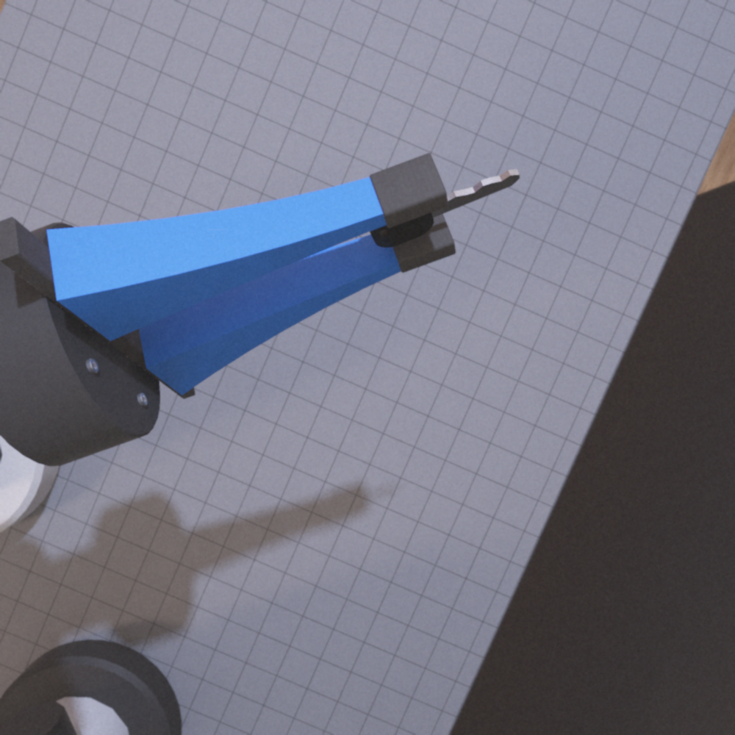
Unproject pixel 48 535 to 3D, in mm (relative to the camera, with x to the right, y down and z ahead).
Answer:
(-233, 123, 543)

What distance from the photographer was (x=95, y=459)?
1.771 feet

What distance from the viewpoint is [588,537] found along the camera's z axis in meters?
1.006

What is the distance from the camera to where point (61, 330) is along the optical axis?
224 millimetres

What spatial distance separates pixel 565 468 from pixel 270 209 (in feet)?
1.221

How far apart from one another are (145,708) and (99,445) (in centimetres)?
34.6

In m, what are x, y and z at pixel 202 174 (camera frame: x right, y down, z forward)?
(-0.117, -0.137, 0.527)

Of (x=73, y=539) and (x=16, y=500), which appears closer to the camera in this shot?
(x=16, y=500)

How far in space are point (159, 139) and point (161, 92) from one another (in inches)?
1.27

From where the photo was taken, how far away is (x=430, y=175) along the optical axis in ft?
0.764

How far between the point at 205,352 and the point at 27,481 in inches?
11.93

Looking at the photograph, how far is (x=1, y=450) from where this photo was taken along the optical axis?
50.4 centimetres

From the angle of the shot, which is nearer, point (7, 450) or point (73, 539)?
point (7, 450)

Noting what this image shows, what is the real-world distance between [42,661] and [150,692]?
0.079 metres

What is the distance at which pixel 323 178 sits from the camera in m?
0.527

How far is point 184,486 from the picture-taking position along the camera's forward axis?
0.541m

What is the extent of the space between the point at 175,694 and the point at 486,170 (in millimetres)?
443

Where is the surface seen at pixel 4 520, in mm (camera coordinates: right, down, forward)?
(-248, 104, 507)

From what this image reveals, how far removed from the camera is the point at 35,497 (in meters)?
0.515

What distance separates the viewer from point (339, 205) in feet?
0.770
